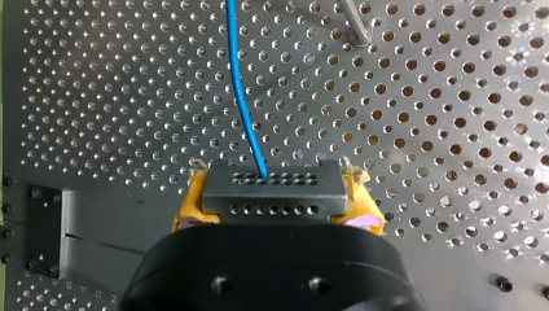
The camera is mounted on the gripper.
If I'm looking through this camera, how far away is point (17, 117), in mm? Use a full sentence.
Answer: In this image, the depth of point (17, 117) is roughly 426 mm.
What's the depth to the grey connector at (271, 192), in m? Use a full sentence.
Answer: The distance from the camera to the grey connector at (271, 192) is 0.114 m.
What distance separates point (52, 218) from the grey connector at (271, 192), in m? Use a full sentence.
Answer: The 3D distance between point (52, 218) and the grey connector at (271, 192) comes to 0.387 m.
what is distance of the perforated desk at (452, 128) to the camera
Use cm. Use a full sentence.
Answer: The range from the camera to the perforated desk at (452, 128) is 29.1 cm.
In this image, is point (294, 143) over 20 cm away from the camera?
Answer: yes
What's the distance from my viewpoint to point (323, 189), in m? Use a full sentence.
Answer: The range from the camera to point (323, 189) is 0.114 m.
